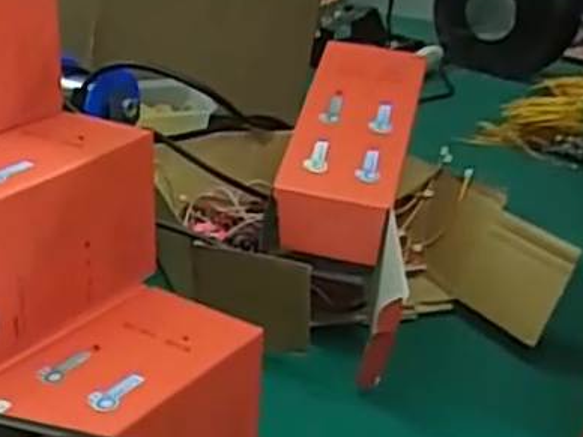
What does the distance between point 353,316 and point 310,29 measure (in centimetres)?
88.9

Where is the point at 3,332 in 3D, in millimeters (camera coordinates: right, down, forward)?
(-139, 55, 428)

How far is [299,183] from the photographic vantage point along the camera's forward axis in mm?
600

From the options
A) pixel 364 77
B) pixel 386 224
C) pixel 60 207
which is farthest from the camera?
pixel 364 77

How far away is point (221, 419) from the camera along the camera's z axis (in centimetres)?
45.3

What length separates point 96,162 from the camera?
449mm

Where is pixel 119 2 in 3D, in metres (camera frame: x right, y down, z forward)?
(-0.305, -0.382, 1.612)

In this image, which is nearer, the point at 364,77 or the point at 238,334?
the point at 238,334

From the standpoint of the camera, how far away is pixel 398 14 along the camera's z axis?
1.422m

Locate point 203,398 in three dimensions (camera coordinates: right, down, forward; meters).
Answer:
(-0.042, 0.086, 0.436)

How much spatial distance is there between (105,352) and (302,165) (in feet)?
0.715

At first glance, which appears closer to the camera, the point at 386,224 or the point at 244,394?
the point at 244,394

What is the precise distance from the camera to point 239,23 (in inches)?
60.81

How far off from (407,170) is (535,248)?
0.526 feet

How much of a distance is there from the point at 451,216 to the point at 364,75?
12.1 centimetres

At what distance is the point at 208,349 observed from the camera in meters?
0.452

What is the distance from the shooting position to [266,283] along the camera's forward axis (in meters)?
0.575

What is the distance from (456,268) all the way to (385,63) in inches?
6.20

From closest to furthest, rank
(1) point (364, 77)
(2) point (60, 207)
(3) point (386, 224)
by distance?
(2) point (60, 207) < (3) point (386, 224) < (1) point (364, 77)

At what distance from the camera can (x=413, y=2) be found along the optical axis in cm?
138.5

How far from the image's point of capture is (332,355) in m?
0.612

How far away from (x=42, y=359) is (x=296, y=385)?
0.188m

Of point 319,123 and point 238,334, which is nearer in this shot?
point 238,334
